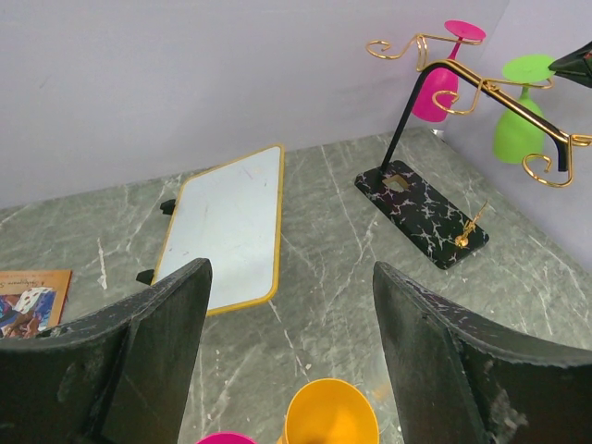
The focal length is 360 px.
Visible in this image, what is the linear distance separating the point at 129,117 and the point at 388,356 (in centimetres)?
60.6

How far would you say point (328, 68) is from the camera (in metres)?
0.701

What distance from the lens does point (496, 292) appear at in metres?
0.634

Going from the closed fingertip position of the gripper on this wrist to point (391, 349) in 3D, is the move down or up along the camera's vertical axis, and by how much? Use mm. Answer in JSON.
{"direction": "down", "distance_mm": 24}

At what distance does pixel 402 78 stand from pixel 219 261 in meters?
0.598

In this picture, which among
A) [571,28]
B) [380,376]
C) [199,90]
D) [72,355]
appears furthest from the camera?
[571,28]

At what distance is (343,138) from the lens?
0.866 meters

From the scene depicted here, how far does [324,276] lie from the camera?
610 millimetres

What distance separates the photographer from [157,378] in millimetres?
96

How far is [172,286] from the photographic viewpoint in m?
0.115

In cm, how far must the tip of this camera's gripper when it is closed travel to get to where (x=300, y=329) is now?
41.6

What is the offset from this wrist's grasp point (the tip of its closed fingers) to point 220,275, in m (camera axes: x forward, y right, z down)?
(0.328, -0.099, 0.048)

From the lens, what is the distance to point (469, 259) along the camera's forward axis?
67.8cm

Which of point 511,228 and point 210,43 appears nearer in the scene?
point 210,43

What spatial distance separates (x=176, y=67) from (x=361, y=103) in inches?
16.13

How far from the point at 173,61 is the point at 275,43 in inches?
6.82

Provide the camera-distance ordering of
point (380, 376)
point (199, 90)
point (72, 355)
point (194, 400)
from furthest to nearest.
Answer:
point (199, 90), point (380, 376), point (194, 400), point (72, 355)

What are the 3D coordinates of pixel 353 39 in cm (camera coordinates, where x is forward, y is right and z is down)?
(67.7, 11.1, -34.8)

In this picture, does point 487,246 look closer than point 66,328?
No

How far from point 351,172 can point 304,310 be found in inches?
14.11

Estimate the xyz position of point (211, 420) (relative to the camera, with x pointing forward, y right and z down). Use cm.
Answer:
(44.7, -10.4, 24.4)

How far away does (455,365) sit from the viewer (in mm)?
76

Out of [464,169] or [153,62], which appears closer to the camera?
[153,62]

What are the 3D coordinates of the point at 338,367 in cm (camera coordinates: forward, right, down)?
(51.2, 6.1, 20.3)

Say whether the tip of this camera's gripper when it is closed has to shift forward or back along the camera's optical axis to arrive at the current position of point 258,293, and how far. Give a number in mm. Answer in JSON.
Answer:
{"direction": "forward", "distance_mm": 278}

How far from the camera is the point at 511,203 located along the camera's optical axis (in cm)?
80.4

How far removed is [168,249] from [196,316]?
18.12 inches
